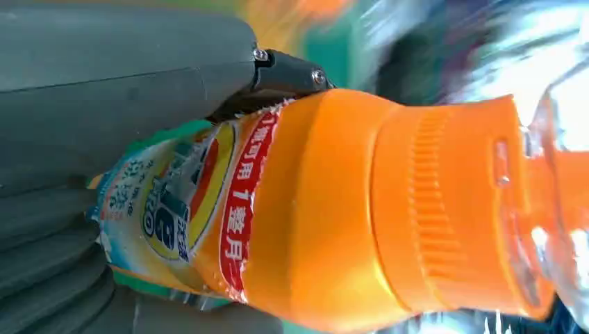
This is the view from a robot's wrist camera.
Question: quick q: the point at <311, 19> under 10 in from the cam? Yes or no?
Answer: no

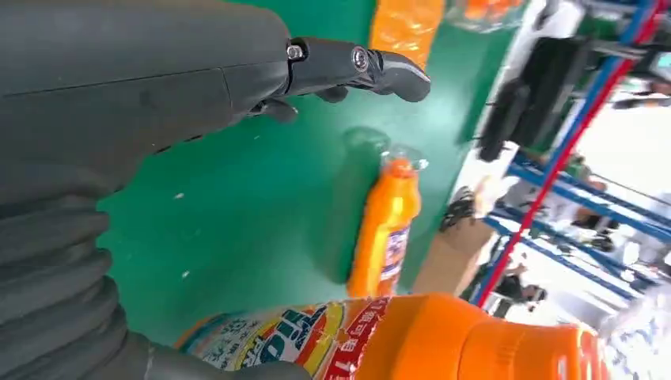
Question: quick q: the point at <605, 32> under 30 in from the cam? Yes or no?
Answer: no

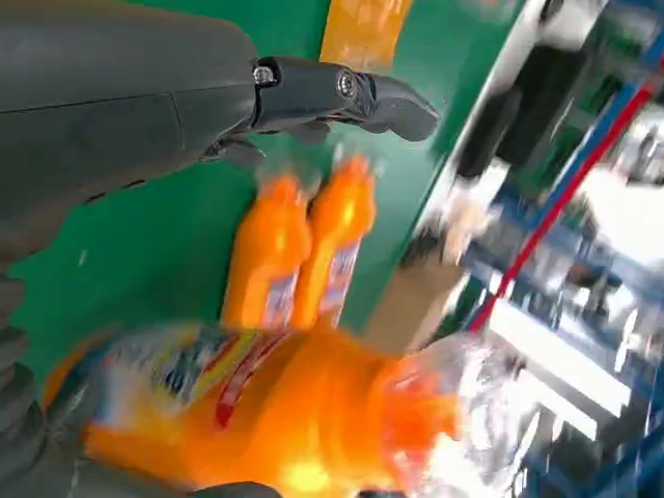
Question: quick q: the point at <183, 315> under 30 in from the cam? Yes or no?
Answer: yes

